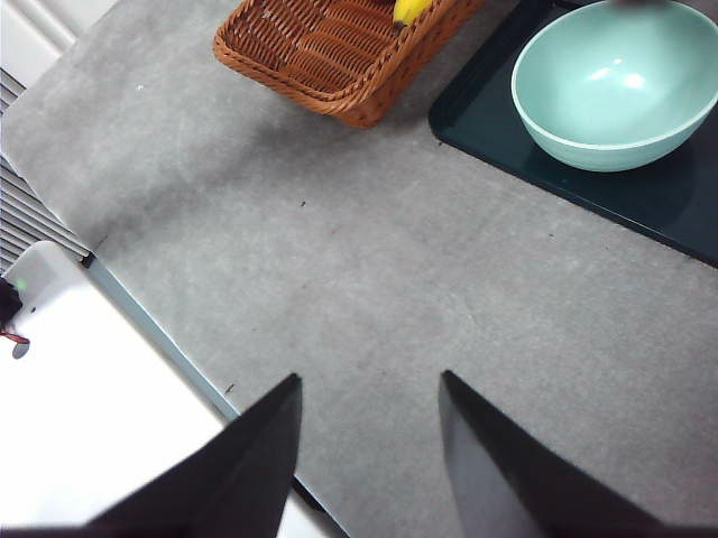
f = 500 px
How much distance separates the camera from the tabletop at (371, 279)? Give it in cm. around 36.6 cm
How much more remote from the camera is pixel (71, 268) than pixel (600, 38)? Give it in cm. around 12.8 cm
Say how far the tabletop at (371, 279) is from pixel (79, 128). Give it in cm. around 42.6 cm
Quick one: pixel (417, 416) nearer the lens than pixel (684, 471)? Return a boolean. false
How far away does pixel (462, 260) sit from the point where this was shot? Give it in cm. around 35.0 cm
